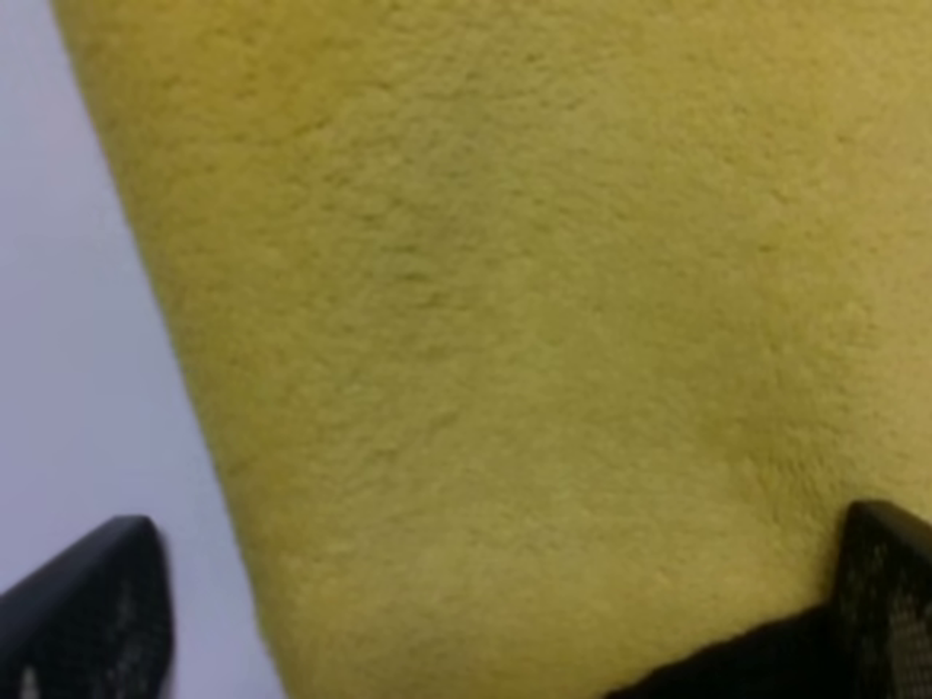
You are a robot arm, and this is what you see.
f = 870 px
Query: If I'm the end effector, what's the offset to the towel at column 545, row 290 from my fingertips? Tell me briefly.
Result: Approximately 0.2 in right, 1.5 in up and 0.3 in forward.
